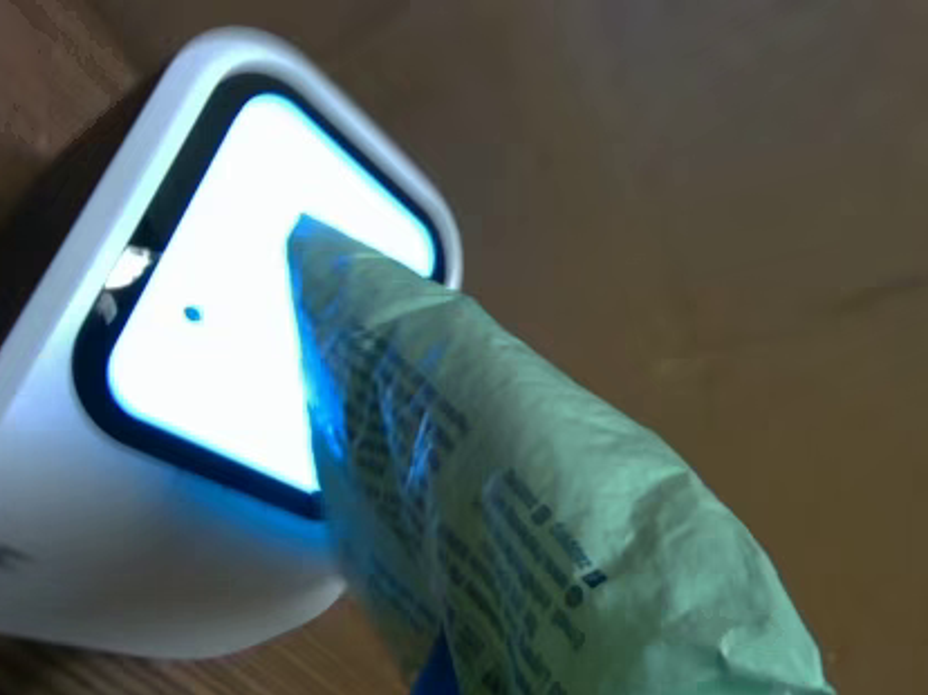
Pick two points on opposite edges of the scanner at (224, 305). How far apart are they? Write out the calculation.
Physical size ≈ 13.5 cm
Edges: (48, 640), (338, 91)
Size in pixels = √((338 − 48)² + (640 − 91)²) = 621 px
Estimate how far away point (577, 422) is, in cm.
8.5
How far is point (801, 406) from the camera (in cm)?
27.2
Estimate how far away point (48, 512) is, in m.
0.127
